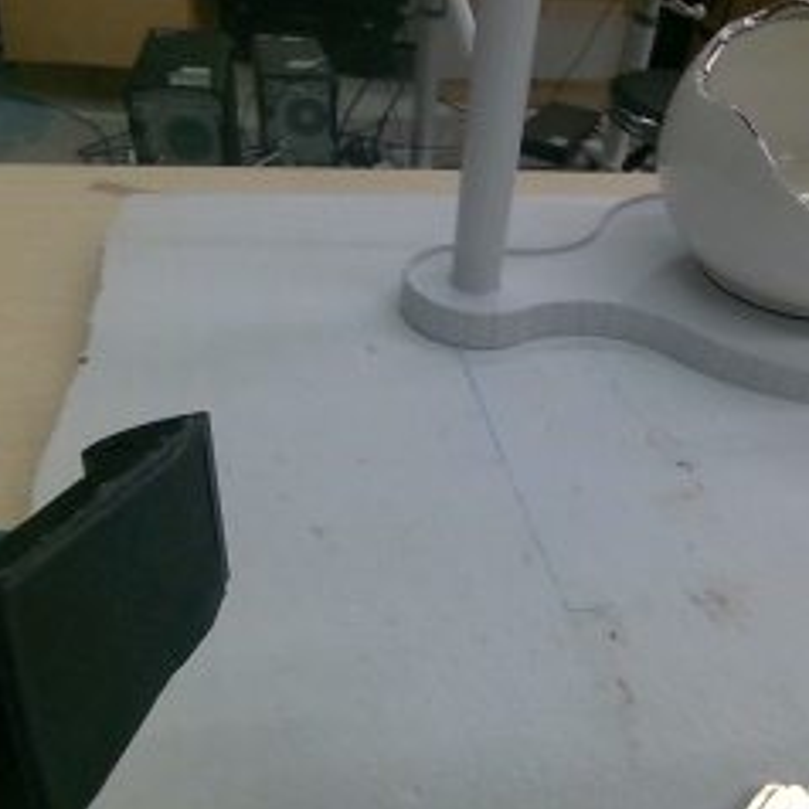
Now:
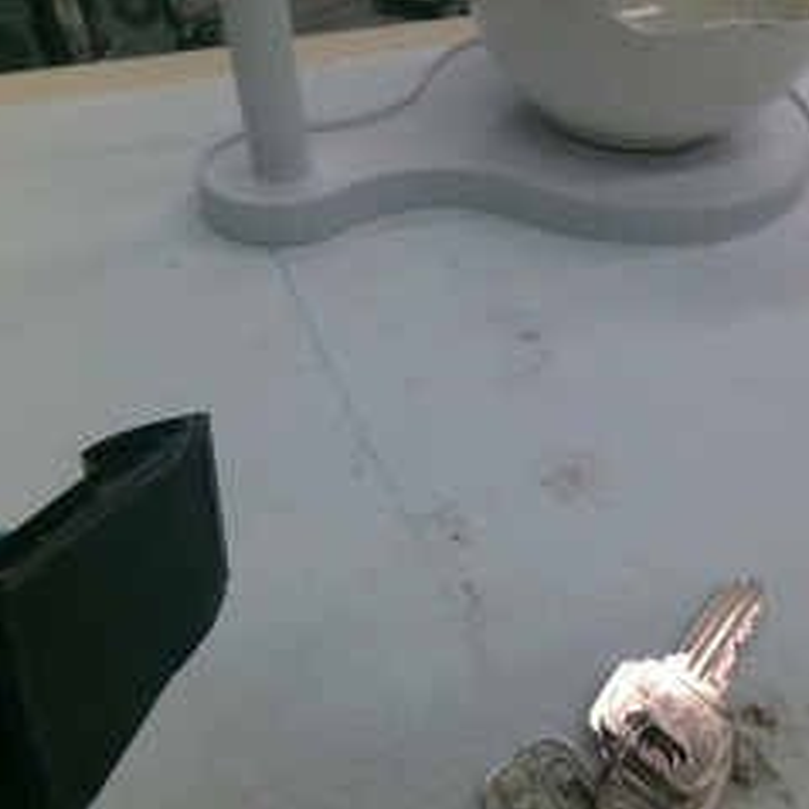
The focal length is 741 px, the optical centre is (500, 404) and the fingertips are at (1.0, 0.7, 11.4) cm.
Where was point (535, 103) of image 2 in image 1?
[699, 259]
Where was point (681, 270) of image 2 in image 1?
out of view
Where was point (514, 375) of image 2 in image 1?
[669, 498]
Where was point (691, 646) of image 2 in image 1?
out of view
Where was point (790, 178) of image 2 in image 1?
out of view
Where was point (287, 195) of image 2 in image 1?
[479, 305]
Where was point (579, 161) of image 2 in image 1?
[736, 316]
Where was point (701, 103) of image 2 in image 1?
out of view
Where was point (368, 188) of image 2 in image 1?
[549, 311]
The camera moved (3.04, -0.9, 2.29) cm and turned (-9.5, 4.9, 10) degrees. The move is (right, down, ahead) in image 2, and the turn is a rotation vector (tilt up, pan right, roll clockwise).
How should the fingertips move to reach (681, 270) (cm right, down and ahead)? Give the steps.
Match in image 1: out of view, so can't triangulate
Estimated depth ≈ 25.9 cm
Right of the camera = (x - centre x) · depth / focal length = (681 - 500) · 25.9 / 741 = 6.3 cm
Down from the camera = (y - centre y) · depth / focal length = (270 - 404) · 25.9 / 741 = -4.7 cm
From the fingertips = (right, down, depth) - fingertips = (6.3, -4.7, 25.9) - (1.0, 0.7, 11.4) = (5.3, -5.4, 14.5) cm
Is that point where the fingertips would close? no
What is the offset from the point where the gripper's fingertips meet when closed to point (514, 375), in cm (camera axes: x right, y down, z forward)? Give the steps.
Match in image 1: (669, 498)
Lens distortion: small
Corrected for the turn = (669, 498) rotated by (9.5, -4.9, -10) degrees = (606, 350)
Shift in x = 606 - 514 = 92 px
Pixels from centre = 606 - 500 = 106 px
Depth = (focal length · move right - pixels from centre · move ahead) / shift = (741 · 3.04 - 106 · 2.29) / 92 = (2252.64 - 242.74) / 92 = 2009.9 / 92 = 21.8 cm
Right of the camera = (x - centre x) · depth / focal length = (514 - 500) · 21.8 / 741 = 0.4 cm
Down from the camera = (y - centre y) · depth / focal length = (375 - 404) · 21.8 / 741 = -0.9 cm
From the fingertips = (right, down, depth) - fingertips = (0.4, -0.9, 21.8) - (1.0, 0.7, 11.4) = (-0.6, -1.6, 10.4) cm
Is that point where the fingertips would close? no
